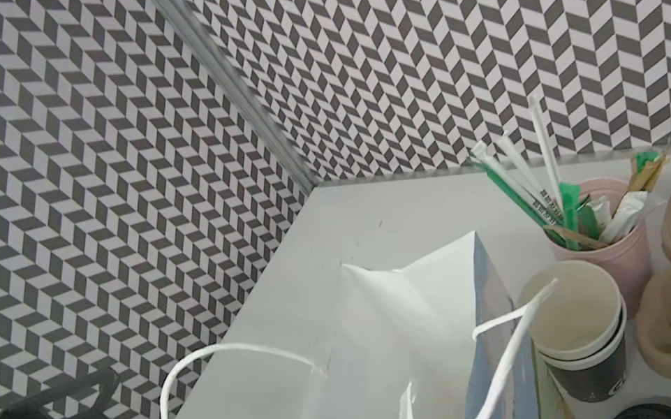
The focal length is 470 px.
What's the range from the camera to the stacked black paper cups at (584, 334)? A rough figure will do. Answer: Approximately 14 inches
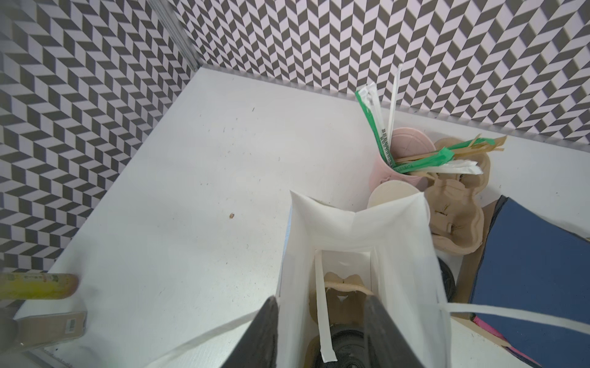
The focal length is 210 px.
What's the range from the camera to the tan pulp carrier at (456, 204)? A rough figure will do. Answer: Approximately 15 inches
